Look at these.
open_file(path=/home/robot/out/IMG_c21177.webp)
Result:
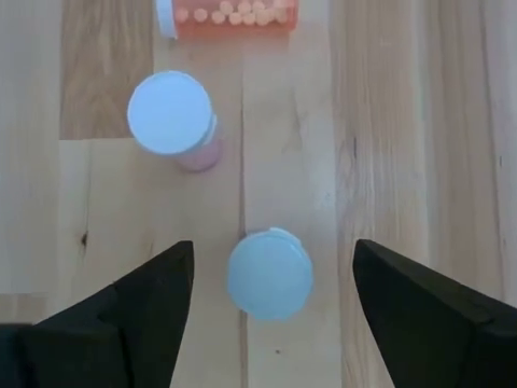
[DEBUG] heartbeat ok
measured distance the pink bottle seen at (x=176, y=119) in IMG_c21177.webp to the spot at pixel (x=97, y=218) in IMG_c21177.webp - 3.3 inches
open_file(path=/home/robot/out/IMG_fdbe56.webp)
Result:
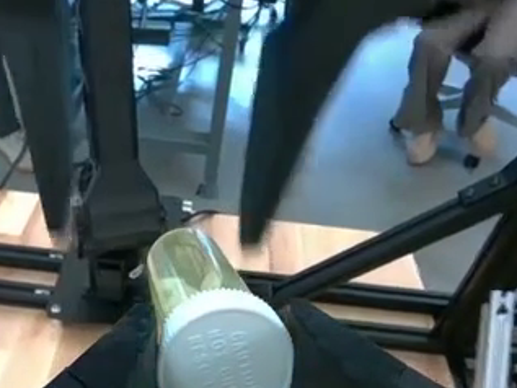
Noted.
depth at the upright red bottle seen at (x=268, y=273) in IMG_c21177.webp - 4.1 inches
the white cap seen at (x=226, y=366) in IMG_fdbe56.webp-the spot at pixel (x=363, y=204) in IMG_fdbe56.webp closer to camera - The white cap seen at (x=226, y=366) in IMG_fdbe56.webp
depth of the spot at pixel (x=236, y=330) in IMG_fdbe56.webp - 3.7 inches
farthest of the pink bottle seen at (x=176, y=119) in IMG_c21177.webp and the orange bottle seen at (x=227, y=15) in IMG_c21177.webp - The orange bottle
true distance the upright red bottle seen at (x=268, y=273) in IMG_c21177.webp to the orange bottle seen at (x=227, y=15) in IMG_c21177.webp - 5.1 inches
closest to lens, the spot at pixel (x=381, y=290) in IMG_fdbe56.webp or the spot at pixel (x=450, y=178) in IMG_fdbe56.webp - The spot at pixel (x=381, y=290) in IMG_fdbe56.webp
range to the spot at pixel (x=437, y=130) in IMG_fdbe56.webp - 94.1 inches
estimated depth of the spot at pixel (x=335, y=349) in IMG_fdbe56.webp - 3.3 inches
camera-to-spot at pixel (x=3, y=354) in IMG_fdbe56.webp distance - 19.1 inches
